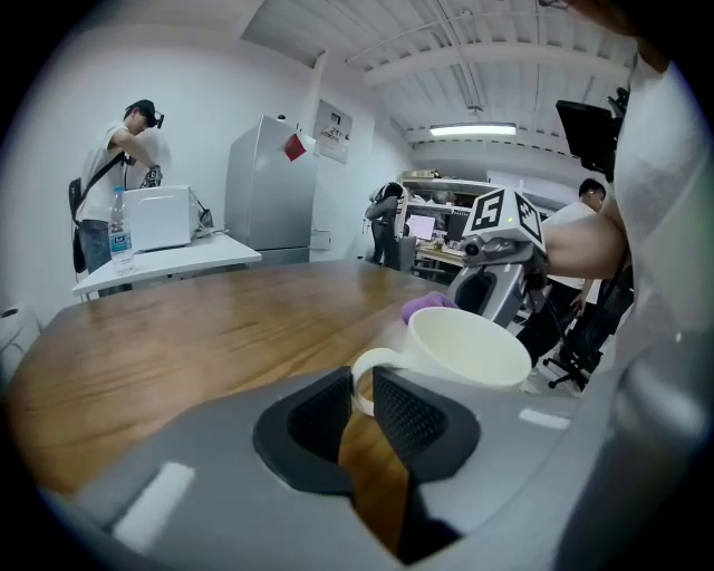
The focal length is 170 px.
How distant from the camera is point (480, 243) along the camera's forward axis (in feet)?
0.620

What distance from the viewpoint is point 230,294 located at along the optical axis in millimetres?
293

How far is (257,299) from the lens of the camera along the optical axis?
0.296 metres

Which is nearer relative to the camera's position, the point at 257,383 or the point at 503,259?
the point at 257,383

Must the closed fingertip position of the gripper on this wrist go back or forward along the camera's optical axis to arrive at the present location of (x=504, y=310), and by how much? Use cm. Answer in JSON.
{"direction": "forward", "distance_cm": 2.7}

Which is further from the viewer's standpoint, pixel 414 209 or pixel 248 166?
pixel 414 209

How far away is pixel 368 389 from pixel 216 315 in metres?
0.260

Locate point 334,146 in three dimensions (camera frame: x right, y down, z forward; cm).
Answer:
(-29.2, -154.5, 157.4)

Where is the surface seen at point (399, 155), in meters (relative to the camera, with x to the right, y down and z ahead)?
(0.758, -2.444, 2.704)

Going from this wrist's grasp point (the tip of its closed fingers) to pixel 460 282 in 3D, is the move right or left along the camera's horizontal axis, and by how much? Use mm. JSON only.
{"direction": "right", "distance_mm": 134}

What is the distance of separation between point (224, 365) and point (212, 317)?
0.117 metres

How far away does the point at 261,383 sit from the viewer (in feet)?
0.461

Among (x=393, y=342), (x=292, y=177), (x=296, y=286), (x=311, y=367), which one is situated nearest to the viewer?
(x=311, y=367)

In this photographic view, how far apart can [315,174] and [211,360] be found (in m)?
1.444

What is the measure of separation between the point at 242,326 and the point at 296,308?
0.317 feet

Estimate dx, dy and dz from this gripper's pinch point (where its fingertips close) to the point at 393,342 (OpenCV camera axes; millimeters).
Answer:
(41, 34, 126)

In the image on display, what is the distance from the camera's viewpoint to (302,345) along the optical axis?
0.675 feet

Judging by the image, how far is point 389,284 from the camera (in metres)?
0.485

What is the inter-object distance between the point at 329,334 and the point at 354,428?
5.39 inches

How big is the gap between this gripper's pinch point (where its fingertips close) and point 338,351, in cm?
10.7

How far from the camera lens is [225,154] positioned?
3.274 ft

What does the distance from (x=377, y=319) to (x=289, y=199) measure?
1.174 metres

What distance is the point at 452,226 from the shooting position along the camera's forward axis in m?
2.205

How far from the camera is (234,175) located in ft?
3.144

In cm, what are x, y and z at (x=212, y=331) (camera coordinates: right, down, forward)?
(-21.0, 6.9, 18.9)

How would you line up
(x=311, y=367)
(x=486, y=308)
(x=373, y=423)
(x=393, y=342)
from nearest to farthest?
(x=373, y=423), (x=486, y=308), (x=311, y=367), (x=393, y=342)

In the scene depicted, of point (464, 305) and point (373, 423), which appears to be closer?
point (373, 423)
